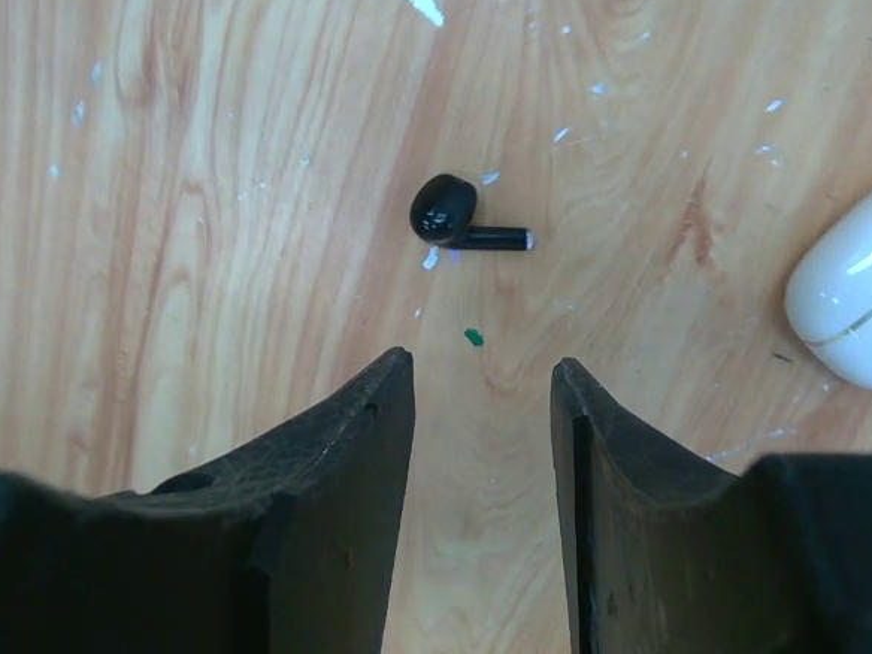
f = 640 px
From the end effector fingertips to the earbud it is 4 centimeters.
